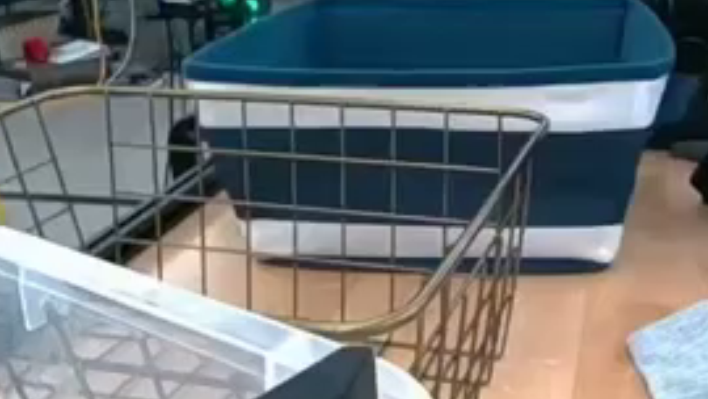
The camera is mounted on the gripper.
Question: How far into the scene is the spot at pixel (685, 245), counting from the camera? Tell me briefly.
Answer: The spot at pixel (685, 245) appears at a camera distance of 0.539 meters.

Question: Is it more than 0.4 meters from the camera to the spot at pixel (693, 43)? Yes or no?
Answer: yes

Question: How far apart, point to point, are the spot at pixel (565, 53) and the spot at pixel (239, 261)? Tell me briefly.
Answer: From the spot at pixel (565, 53) to the spot at pixel (239, 261) it is 0.321 meters.

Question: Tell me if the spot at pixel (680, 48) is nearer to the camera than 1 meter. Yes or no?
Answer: yes

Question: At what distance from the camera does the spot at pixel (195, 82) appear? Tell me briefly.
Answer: The spot at pixel (195, 82) appears at a camera distance of 0.514 meters.

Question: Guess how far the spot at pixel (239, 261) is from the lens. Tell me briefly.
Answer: From the viewpoint of this photo, the spot at pixel (239, 261) is 0.578 meters away.

